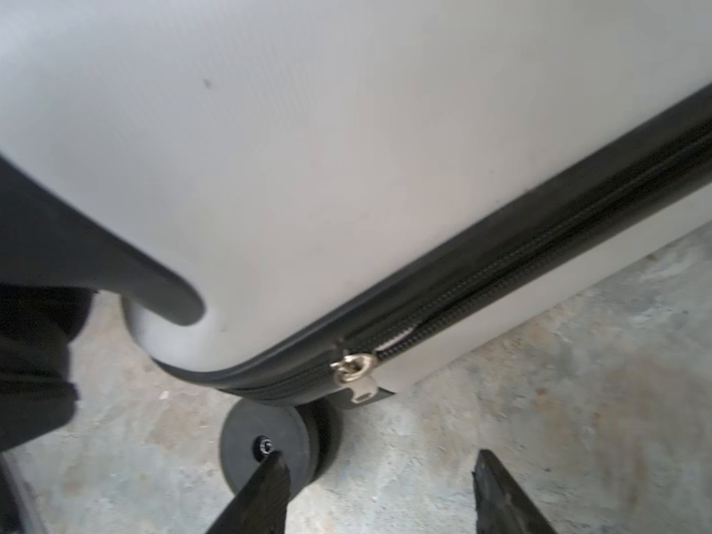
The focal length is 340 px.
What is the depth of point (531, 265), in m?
0.10
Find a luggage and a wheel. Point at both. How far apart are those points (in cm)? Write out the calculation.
Luggage: at (344, 152), depth ≈ 6.4 cm
Wheel: at (297, 430), depth ≈ 18.1 cm
Offset across the image ≈ 10.4 cm
Depth offset = 18.1 - 6.4 = 11.7 cm
Total distance = √(offset across the image² + depth offset²) = √(10.4² + 11.7²) = 15.7 cm
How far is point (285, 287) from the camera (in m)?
0.09
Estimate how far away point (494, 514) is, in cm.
7.4
